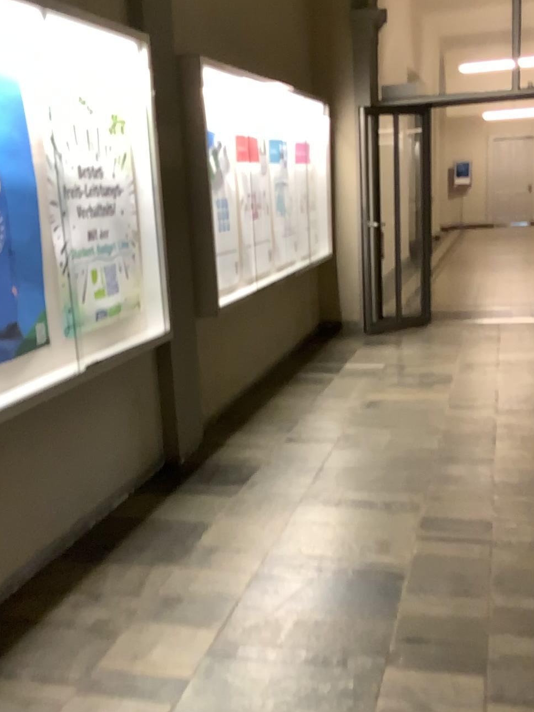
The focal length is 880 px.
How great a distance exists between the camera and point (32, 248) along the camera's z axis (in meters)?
3.44

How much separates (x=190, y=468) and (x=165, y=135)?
1.77 metres

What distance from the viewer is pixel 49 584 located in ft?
11.1

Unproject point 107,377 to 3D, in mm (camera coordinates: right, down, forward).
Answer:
(-751, 99, 4141)

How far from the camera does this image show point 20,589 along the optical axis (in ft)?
11.0

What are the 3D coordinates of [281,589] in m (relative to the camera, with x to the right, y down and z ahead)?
(0.06, 0.86, 3.24)

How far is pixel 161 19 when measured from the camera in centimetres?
461

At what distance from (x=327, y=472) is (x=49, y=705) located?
2175 mm

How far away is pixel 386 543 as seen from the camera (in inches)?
142

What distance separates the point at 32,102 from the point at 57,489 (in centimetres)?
157

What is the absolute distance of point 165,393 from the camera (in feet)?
15.4

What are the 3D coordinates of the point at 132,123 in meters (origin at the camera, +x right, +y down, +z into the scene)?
(-0.65, -1.13, 4.30)

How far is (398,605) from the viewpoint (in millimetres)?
3071

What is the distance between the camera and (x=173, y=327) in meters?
4.67

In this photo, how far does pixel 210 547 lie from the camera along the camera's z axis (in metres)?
3.66
